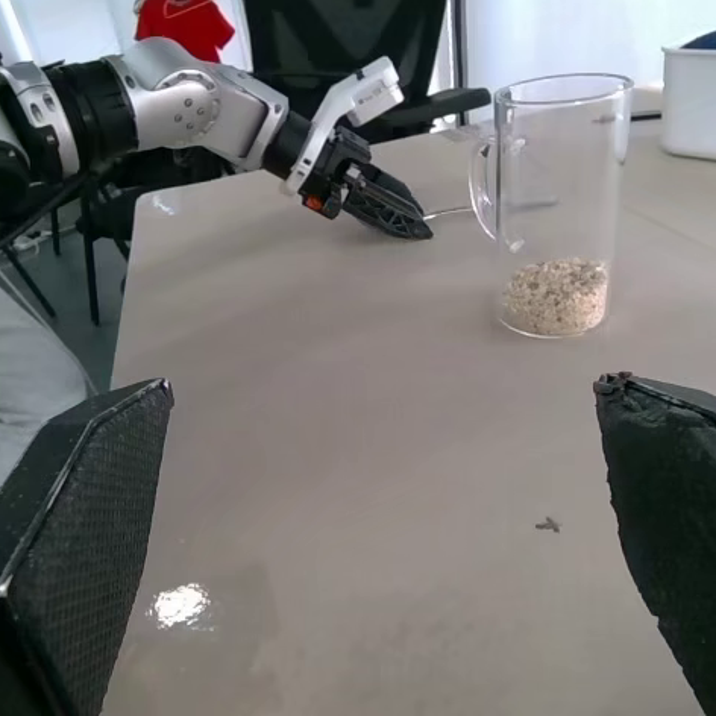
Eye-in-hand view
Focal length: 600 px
### how wide would u say the little oatmeal at (555, 296) is
Answer in meters.
Approximately 0.053 m

### Please tell me the depth of the little oatmeal at (555, 296) as seen from the camera. Answer in meters.
Approximately 0.307 m

